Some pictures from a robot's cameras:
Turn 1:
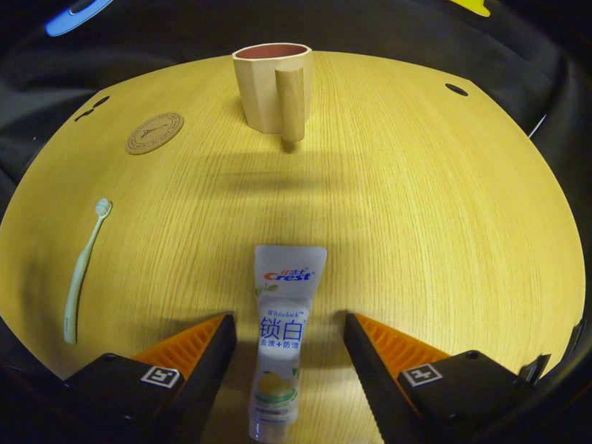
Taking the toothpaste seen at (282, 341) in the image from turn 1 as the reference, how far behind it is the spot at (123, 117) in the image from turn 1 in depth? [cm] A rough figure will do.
Roughly 17 cm farther from the camera.
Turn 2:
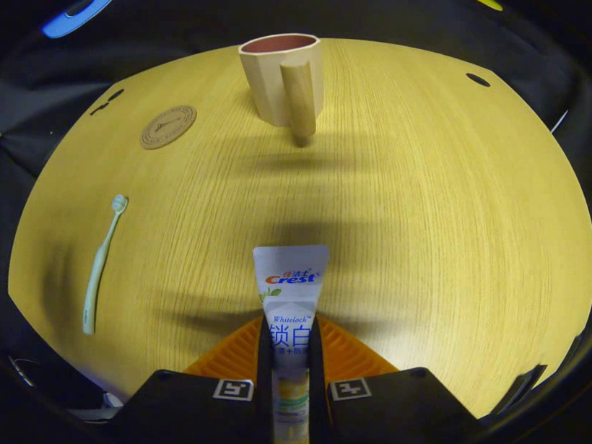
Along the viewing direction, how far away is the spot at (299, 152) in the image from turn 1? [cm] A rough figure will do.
It's roughly 23 cm from the lens.
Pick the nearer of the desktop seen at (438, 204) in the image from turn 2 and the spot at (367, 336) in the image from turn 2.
That would be the spot at (367, 336) in the image from turn 2.
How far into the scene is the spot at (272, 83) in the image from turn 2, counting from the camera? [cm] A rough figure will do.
About 18 cm from the camera.
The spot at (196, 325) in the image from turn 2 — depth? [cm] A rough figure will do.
Somewhere near 16 cm.
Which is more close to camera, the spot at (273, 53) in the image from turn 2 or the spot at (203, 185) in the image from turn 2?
Looks like the spot at (273, 53) in the image from turn 2.
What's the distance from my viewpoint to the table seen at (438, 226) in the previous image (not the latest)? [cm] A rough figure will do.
It's roughly 18 cm from the lens.
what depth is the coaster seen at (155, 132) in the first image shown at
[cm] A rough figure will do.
That's 26 cm.
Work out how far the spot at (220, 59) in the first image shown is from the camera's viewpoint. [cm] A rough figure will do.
Close to 40 cm.
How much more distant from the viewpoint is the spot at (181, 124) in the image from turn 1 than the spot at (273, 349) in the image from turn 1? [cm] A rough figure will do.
The spot at (181, 124) in the image from turn 1 sits 14 cm further back.
